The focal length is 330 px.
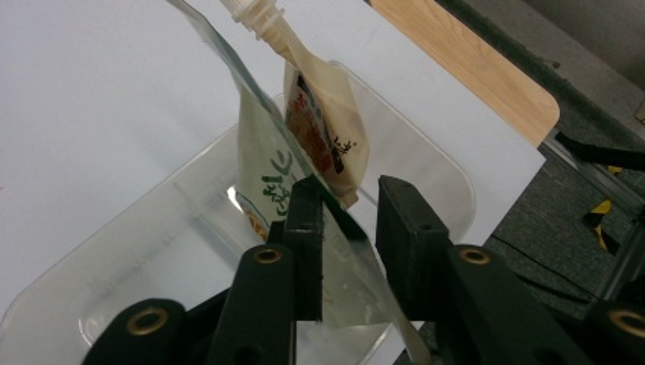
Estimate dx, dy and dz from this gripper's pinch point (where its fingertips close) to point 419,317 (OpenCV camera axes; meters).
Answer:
(0.015, 0.026, -0.032)

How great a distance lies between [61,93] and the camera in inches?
10.31

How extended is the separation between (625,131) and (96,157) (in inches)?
59.91

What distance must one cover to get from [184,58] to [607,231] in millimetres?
1262

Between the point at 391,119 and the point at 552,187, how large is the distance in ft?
3.392

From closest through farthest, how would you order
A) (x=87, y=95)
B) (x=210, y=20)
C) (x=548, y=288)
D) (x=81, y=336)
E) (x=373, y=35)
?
(x=81, y=336)
(x=87, y=95)
(x=210, y=20)
(x=373, y=35)
(x=548, y=288)

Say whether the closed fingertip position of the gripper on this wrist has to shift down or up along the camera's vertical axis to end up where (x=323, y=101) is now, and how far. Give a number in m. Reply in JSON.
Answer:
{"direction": "up", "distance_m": 0.030}

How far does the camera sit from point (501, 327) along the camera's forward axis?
51 millimetres

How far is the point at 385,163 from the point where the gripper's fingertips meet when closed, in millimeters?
150

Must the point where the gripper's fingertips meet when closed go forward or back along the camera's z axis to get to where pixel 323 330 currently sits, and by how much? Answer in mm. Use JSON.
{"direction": "forward", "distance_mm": 117}

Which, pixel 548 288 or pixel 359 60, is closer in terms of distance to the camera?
pixel 359 60

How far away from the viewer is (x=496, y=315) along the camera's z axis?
5.3cm

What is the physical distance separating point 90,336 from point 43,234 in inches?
3.09

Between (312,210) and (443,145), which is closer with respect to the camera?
(312,210)

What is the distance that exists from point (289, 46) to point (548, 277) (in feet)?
3.661

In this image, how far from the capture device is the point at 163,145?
0.849ft

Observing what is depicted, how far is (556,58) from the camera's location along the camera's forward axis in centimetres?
120.6

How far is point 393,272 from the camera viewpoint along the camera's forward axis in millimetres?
88

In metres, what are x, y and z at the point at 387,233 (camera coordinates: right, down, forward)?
(0.018, 0.014, 0.093)

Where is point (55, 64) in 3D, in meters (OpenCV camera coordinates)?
(-0.219, -0.097, 0.269)

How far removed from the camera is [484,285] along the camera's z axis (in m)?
0.061

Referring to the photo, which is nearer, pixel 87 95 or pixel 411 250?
pixel 411 250

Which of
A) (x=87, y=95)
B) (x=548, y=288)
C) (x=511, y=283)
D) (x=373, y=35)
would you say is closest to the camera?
(x=511, y=283)

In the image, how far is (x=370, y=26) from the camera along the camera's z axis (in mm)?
328

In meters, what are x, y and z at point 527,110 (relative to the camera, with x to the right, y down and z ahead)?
(0.218, -0.076, 0.349)

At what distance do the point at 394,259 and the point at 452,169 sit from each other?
0.121 m

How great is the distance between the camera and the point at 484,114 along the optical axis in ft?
1.034
